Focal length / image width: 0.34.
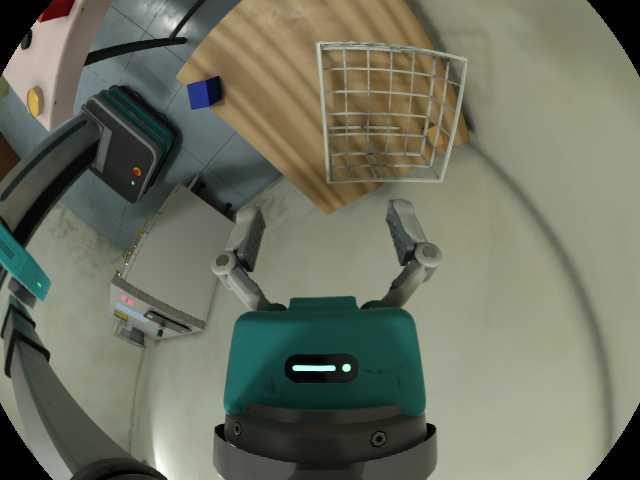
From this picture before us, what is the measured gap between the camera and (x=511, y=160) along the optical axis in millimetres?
269

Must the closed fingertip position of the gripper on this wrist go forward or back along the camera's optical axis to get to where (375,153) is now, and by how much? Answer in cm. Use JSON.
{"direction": "forward", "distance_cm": 17.7}

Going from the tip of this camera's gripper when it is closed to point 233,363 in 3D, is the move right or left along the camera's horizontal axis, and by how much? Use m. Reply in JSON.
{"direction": "left", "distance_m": 0.027}

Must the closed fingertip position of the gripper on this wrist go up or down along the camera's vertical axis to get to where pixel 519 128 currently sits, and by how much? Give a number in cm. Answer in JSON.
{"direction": "up", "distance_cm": 15.1}

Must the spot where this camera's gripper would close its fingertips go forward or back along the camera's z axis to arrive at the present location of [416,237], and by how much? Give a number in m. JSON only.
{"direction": "back", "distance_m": 0.028}

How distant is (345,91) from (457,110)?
141 millimetres

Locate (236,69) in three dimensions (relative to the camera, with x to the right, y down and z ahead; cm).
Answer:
(-15.2, -31.1, 28.8)

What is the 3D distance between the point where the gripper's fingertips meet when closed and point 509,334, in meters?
0.329

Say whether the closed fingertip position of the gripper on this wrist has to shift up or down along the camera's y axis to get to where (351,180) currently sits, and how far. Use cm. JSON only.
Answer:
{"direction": "up", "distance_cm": 5.6}

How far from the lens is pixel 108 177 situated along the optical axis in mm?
752

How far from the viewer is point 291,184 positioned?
982 millimetres

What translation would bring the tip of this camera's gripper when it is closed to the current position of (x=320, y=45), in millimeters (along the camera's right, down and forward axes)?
(-2, -158, 19)

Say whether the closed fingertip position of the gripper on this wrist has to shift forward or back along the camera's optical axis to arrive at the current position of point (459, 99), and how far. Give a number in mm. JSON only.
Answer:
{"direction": "forward", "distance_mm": 45}

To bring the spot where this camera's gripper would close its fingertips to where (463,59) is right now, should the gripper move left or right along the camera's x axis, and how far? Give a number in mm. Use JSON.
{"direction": "right", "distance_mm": 142}

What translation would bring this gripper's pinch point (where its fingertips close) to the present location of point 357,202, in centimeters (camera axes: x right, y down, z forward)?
(10.4, -9.0, 48.2)

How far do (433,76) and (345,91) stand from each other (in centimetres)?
12.3

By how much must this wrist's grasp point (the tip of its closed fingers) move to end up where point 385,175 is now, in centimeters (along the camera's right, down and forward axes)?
(8.0, -6.5, 13.6)

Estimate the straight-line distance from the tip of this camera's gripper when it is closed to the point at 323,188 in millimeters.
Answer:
400

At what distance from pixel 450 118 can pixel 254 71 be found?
40.1 cm

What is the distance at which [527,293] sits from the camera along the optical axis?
216 mm
